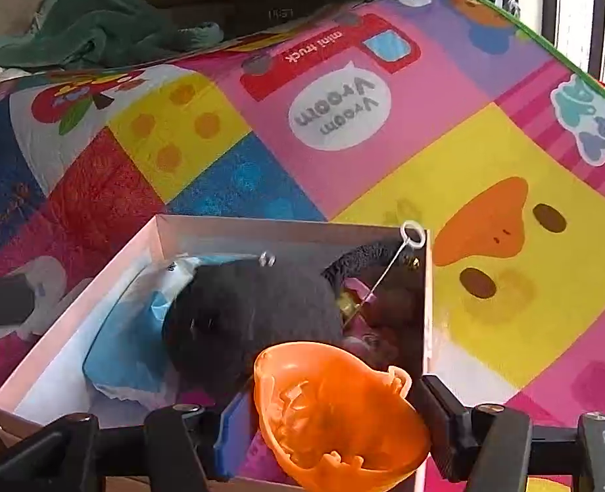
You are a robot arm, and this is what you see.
How far from the camera would you say the open cardboard box seen at (67, 351) is? 249mm
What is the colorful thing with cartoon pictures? A play mat
I need to know if the orange plastic shell seen at (337, 430) is closer than 200mm to the camera. yes
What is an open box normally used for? It is used for holding or storing things.
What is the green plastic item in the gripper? The plastic item in the gripper is orange, not green.
